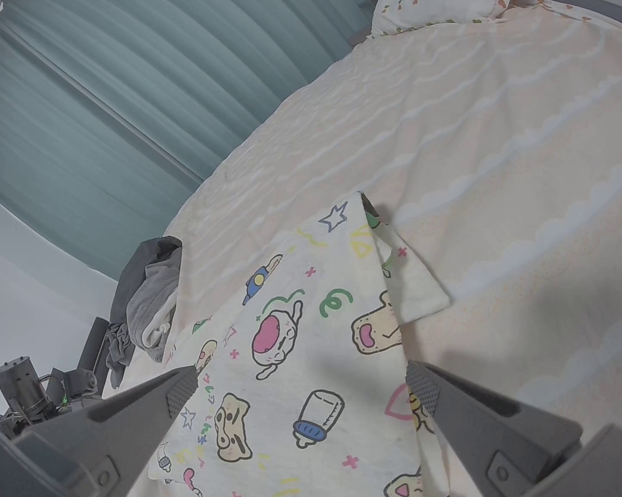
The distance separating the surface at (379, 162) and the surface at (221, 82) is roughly 1.35 m.
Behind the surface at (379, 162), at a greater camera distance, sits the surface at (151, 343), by 0.11 m.
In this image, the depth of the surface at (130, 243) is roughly 1.64 m.
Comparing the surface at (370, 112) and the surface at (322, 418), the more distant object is the surface at (370, 112).
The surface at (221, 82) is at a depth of 1.08 m.
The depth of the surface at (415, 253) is 0.16 m.
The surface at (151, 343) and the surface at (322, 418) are 0.42 m apart.
